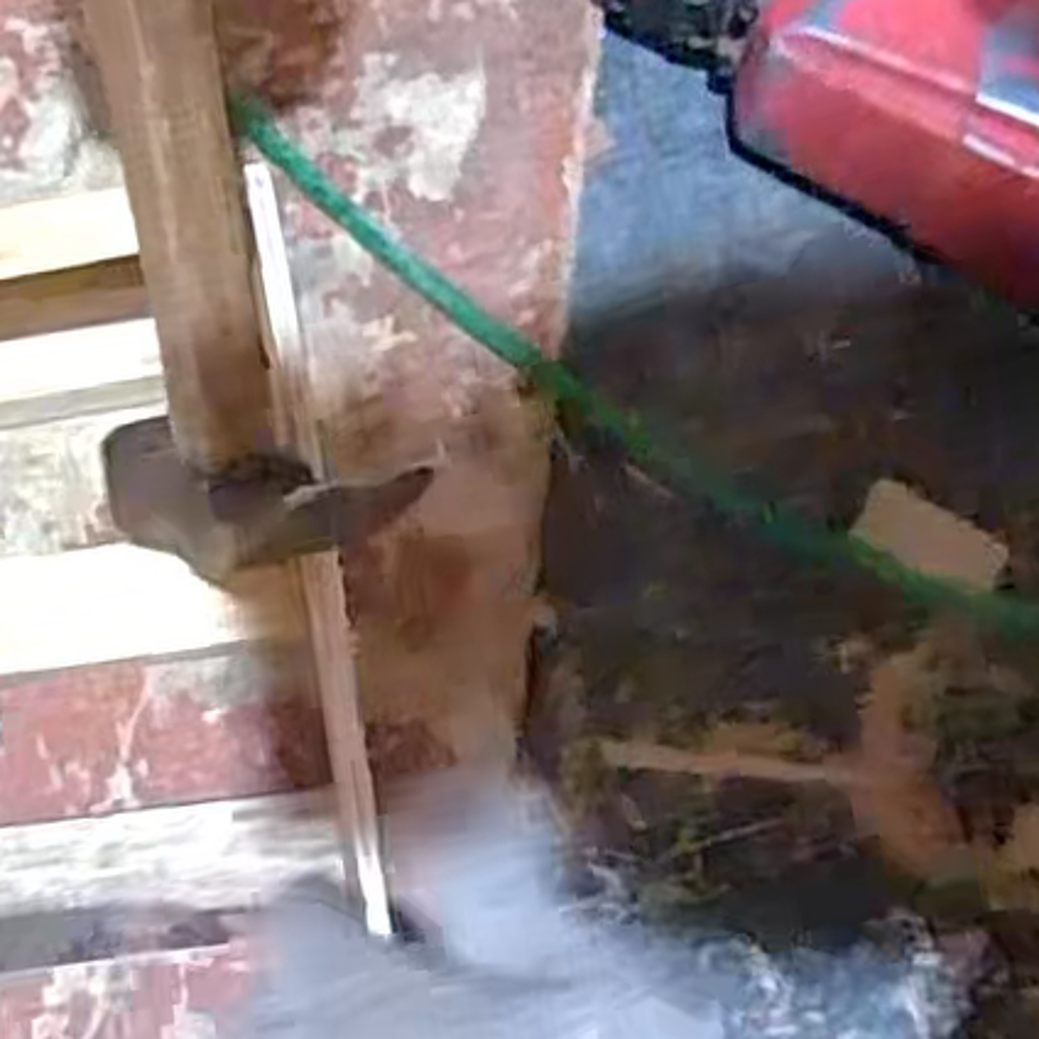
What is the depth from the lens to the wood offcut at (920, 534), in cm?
46.3
